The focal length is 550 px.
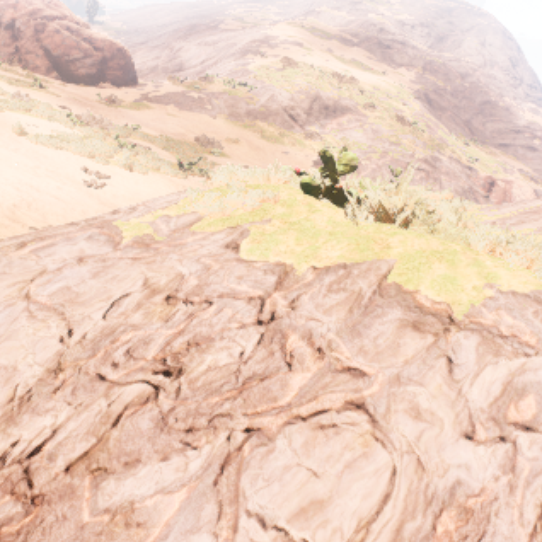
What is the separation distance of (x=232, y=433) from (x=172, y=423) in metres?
0.28

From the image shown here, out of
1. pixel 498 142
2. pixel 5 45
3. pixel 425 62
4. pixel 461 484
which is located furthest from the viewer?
pixel 425 62

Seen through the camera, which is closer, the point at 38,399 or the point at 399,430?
the point at 399,430

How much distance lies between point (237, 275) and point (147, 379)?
79cm

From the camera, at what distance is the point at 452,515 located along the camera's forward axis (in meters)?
2.28

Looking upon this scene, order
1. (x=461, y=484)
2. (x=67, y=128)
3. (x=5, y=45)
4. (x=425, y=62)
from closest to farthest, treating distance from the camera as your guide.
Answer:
1. (x=461, y=484)
2. (x=67, y=128)
3. (x=5, y=45)
4. (x=425, y=62)

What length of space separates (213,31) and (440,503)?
59.4 metres

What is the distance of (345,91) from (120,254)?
38.5 m

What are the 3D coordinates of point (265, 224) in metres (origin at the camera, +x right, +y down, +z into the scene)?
(-0.05, -0.32, 3.57)

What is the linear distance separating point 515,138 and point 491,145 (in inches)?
138

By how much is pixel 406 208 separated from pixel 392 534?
6.45 feet

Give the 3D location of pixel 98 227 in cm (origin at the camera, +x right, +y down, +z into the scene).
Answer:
(-129, -33, 393)

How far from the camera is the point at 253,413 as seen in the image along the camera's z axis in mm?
2560

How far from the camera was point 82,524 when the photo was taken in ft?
7.67

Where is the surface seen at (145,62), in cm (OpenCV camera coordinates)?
(-1315, -2196, 5387)

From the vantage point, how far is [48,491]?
2.42m

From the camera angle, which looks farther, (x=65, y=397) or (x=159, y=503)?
(x=65, y=397)

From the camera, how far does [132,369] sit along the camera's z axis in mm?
2752

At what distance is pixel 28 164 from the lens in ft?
40.1

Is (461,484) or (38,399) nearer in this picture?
(461,484)

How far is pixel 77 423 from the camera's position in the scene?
8.54 feet

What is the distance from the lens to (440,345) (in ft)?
8.74

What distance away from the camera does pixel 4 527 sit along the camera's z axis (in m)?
2.36
